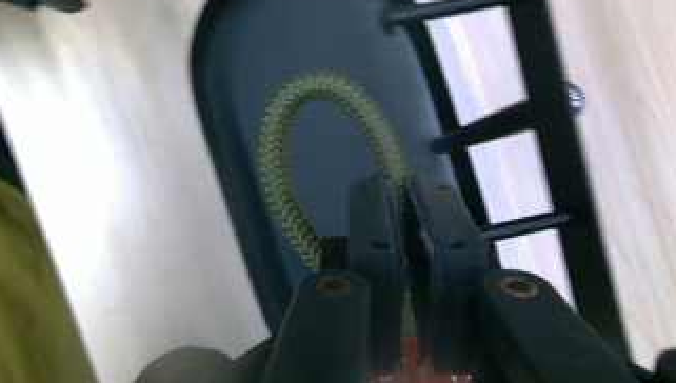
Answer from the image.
Input: Could you figure out which of the spot at pixel (325, 11) and the thin round pegs at (500, 123) is farther away?
Output: The spot at pixel (325, 11).
Input: Where along the depth axis is the spot at pixel (66, 125), counting from the camera?
Output: Roughly 31.4 centimetres.
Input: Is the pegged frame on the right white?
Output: no, it's black
Input: At what distance from the camera does the spot at pixel (354, 135) appear?
Output: Roughly 31.1 centimetres.
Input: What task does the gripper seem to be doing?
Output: moving a cord near a black rack
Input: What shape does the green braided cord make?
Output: a rounded loop
